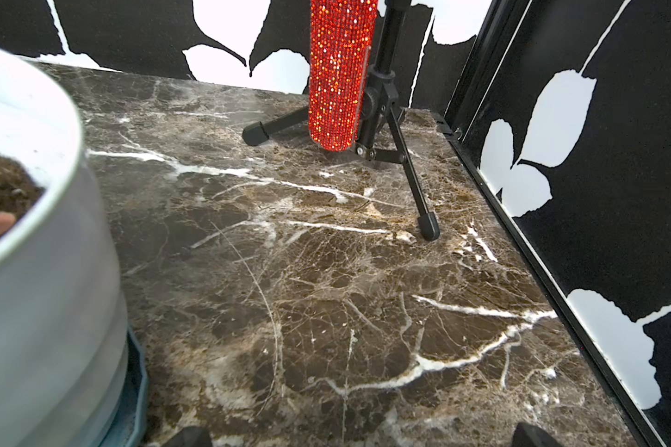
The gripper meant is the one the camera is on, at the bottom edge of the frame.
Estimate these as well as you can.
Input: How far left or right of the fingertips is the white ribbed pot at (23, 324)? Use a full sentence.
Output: Taken left-right from the claw, the white ribbed pot at (23, 324) is located 7.0 centimetres to the left.
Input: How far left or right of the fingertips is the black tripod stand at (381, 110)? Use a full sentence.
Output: Taken left-right from the claw, the black tripod stand at (381, 110) is located 1.8 centimetres to the right.
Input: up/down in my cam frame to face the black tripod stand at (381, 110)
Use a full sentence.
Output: To face the black tripod stand at (381, 110) head-on, the arm should shift in its camera frame up.
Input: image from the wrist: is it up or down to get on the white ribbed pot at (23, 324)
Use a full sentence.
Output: In the wrist camera frame, the gripper points at the white ribbed pot at (23, 324) by going up.
